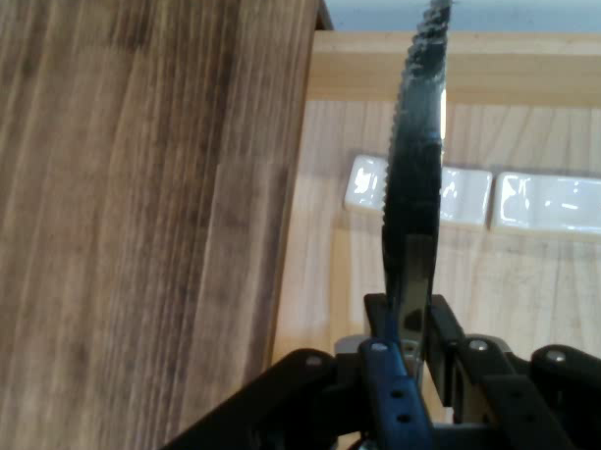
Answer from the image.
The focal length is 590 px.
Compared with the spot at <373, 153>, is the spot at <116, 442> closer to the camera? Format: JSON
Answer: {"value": true}
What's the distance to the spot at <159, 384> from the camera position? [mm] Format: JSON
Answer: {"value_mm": 367}
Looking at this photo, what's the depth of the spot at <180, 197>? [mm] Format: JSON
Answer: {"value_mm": 385}
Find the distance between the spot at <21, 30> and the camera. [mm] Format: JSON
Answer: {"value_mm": 438}
